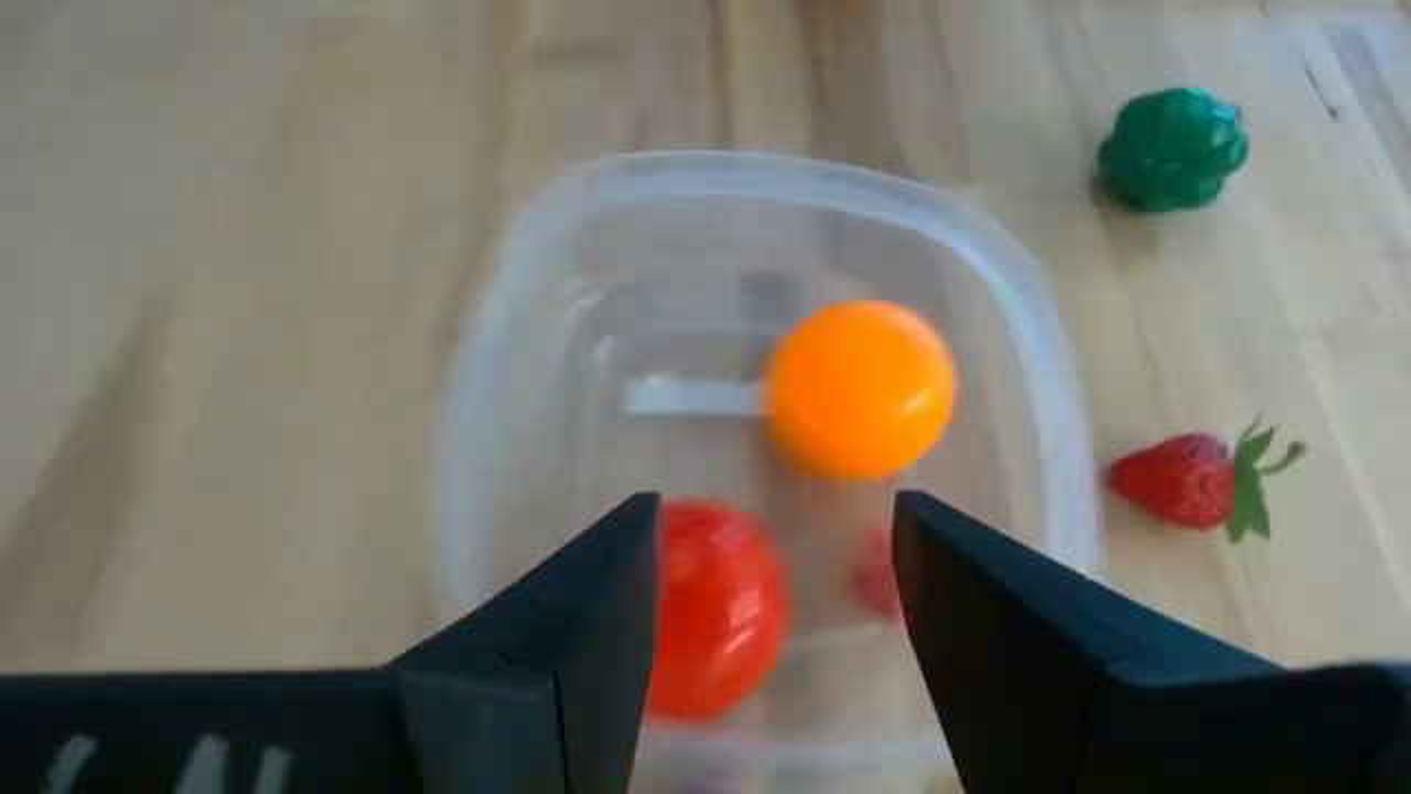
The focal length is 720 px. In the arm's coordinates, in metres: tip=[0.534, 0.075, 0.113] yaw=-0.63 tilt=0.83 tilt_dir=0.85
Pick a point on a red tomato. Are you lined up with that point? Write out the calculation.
Red tomato: at (711, 607)
Spot straight below the gripper: (736, 607)
Offset right in the picture: about -0.006 m
Offset up in the picture: about -0.001 m
Picture right, in the arm's axes = (cos(yaw), sin(yaw)) = (cos(-0.63), sin(-0.63)) = (0.808, -0.589)
Picture up, in the arm's axes = (-sin(yaw), cos(yaw)) = (0.589, 0.808)
Move = offset right * picture right + offset up * picture up = -0.006 * (0.808, -0.589) + (-0.001) * (0.589, 0.808) = (-0.005, 0.003) m
New position = tip + move = (0.534, 0.075) + (-0.005, 0.003) = (0.529, 0.078) m
Length of the move = sqrt((-0.005)^2 + 0.003^2) = 0.006 m
Lined up (within 0.02 m)? 0.006 < 0.02, so yes
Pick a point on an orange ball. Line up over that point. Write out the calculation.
Orange ball: at (860, 391)
Spot straight below the gripper: (736, 607)
Offset right in the picture: about 0.037 m
Offset up in the picture: about 0.060 m
Picture right, in the arm's axes = (cos(yaw), sin(yaw)) = (cos(-0.63), sin(-0.63)) = (0.808, -0.589)
Picture up, in the arm's axes = (-sin(yaw), cos(yaw)) = (0.589, 0.808)
Move = offset right * picture right + offset up * picture up = 0.037 * (0.808, -0.589) + 0.060 * (0.589, 0.808) = (0.065, 0.027) m
New position = tip + move = (0.534, 0.075) + (0.065, 0.027) = (0.599, 0.102) m
Length of the move = sqrt(0.065^2 + 0.027^2) = 0.070 m
Lined up already (within 0.02 m)? 0.070 >= 0.02, so no
